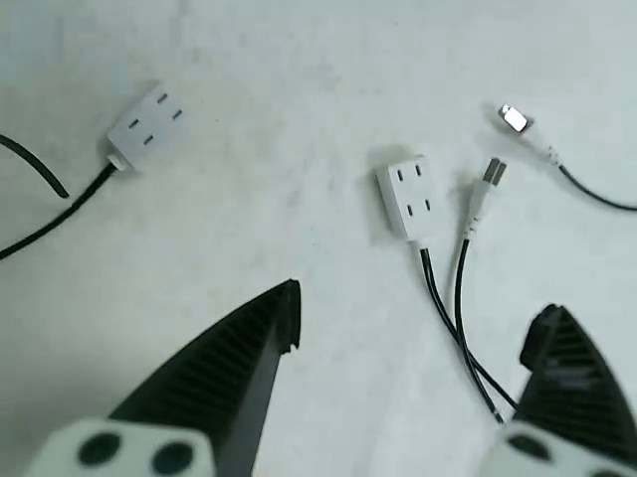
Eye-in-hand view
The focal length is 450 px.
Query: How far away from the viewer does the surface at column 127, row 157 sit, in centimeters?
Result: The surface at column 127, row 157 sits about 26.2 centimeters away.
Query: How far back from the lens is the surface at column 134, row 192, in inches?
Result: It's about 10.4 inches away.
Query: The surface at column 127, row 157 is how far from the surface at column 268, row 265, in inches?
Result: I'd say 4.1 inches.
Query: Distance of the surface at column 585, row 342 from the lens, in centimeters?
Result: About 10.4 centimeters from the camera.
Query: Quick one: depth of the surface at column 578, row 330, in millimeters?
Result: Approximately 109 millimeters.
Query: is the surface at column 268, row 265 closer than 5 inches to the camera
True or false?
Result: False
